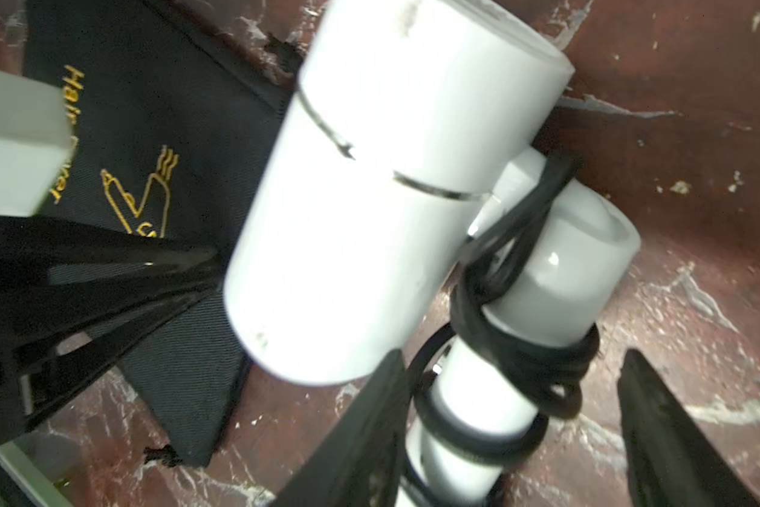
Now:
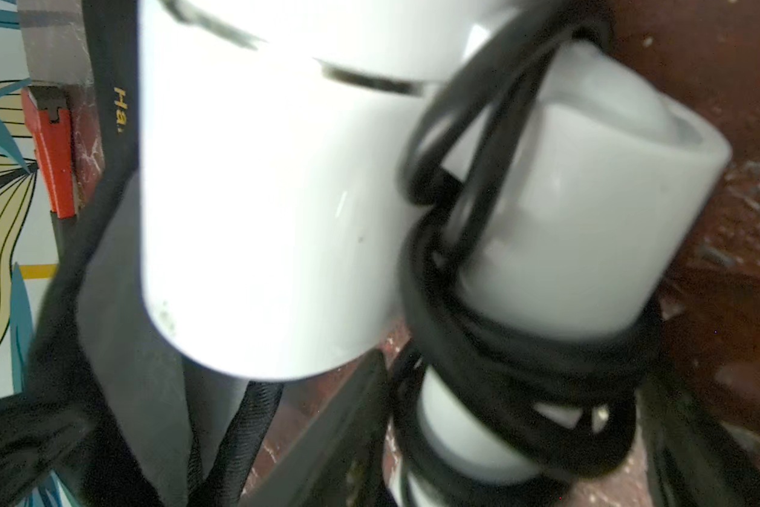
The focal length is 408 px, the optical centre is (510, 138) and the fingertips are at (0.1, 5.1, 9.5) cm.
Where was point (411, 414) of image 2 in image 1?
[427, 396]
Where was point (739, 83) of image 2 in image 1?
[654, 238]
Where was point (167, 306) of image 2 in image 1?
[264, 329]
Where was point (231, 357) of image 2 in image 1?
[299, 363]
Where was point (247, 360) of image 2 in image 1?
[311, 365]
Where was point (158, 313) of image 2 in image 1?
[251, 335]
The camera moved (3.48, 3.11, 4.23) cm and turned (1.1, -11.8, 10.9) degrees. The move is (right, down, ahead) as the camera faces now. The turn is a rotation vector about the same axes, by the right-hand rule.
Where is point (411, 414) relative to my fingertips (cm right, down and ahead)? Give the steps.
Match in image 1: (427, 396)
Lens distortion: small
Without the rotation = (427, 396) rotated by (-1.1, 11.8, -10.9) degrees = (562, 408)
Disparity in x = 562 − 411 = 151 px
Pixels from centre = 562 − 510 = 52 px
Depth = (focal length × move right − pixels from centre × move ahead) ÷ disparity = (408 × 3.48 − 52 × 4.23) ÷ 151 = (1419.84 − 219.96) ÷ 151 = 1199.88 ÷ 151 = 7.9 cm
Right of the camera ≈ -1.9 cm
Down from the camera ≈ 5.0 cm
Offset = (right, down, depth) − fingertips = (-1.9, 5.0, 7.9) − (0.1, 5.1, 9.5) = (-2.0, -0.1, -1.6) cm
Would the fingertips close on that exact spot? yes
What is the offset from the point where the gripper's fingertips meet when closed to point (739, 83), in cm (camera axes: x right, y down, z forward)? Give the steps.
Match in image 1: (654, 238)
Lens distortion: small, but non-square pixels can throw off triangulation
Estimated depth ≈ 7.9 cm
Right of the camera = (x − centre x) × depth ÷ focal length = (739 − 510) × 7.9 ÷ 408 = 4.4 cm
Down from the camera = (y − centre y) × depth ÷ focal length = (83 − 138) × 7.9 ÷ 408 = -1.1 cm
Offset = (right, down, depth) − fingertips = (4.4, -1.1, 7.9) − (0.1, 5.1, 9.5) = (4.3, -6.2, -1.6) cm
Would the fingertips close on that exact spot? no
